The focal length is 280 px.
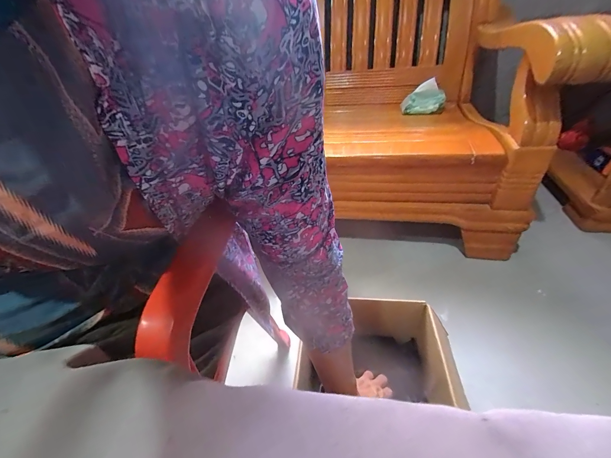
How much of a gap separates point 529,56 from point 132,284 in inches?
31.22

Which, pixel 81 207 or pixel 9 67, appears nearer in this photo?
pixel 9 67

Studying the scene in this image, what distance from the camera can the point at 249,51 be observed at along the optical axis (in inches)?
5.48

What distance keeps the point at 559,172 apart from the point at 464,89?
483 millimetres

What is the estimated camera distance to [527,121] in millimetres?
604

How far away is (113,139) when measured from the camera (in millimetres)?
149

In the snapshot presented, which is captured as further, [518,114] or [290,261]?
[518,114]

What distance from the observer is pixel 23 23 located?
112 millimetres

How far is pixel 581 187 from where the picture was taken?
36.53 inches

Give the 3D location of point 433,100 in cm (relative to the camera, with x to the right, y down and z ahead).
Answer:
(45.4, -45.4, 98.3)

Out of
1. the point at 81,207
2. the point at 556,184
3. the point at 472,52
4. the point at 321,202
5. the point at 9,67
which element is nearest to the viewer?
the point at 9,67

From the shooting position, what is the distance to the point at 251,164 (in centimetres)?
18.3

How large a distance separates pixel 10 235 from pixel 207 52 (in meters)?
0.15

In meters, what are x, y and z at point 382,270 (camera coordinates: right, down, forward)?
(0.415, 0.226, 1.500)

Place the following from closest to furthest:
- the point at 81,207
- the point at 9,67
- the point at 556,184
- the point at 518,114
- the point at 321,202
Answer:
1. the point at 9,67
2. the point at 81,207
3. the point at 321,202
4. the point at 518,114
5. the point at 556,184

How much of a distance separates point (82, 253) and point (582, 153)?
4.934ft

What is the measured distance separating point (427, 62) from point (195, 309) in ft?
3.81

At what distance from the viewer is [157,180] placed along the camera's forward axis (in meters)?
0.18

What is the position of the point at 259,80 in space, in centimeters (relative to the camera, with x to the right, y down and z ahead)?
(-2.4, -7.9, 14.8)

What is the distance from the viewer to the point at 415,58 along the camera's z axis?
1.02m

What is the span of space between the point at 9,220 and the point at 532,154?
2.856ft

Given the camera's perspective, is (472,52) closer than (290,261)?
No

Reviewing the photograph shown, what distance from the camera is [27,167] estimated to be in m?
0.13
